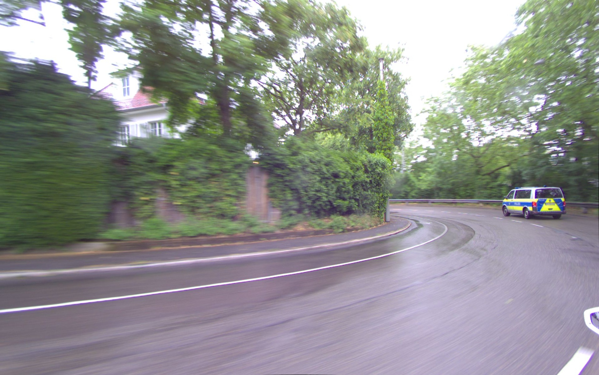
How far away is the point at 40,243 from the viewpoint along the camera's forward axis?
6.78 meters

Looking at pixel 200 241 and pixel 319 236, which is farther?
pixel 319 236

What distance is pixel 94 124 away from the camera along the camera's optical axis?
7.08 m

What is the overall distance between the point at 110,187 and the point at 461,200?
38401 mm

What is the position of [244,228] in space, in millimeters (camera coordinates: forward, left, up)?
(9689, 1822, -1168)

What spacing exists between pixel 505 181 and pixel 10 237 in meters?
36.5

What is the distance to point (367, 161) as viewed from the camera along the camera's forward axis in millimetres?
16197

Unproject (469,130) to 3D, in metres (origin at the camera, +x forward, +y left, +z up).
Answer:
(34.40, -18.77, 6.36)

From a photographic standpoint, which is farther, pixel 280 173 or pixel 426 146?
pixel 426 146

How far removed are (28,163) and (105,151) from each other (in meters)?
1.43

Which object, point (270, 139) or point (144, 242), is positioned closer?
point (144, 242)

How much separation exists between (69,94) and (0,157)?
1805 millimetres

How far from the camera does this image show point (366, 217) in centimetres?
1549

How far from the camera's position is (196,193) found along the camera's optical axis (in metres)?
9.05

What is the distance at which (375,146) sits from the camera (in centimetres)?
1921

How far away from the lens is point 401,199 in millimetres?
47723

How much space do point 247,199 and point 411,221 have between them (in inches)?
471

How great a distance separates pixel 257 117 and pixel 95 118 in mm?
4322

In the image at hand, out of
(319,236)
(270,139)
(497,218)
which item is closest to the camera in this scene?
(319,236)

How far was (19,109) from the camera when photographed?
6403mm

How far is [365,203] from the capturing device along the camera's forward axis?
647 inches

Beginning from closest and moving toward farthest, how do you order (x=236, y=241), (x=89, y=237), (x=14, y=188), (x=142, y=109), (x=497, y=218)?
1. (x=14, y=188)
2. (x=89, y=237)
3. (x=236, y=241)
4. (x=142, y=109)
5. (x=497, y=218)

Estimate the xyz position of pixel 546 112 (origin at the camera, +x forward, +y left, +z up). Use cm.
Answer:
(2337, -1862, 560)
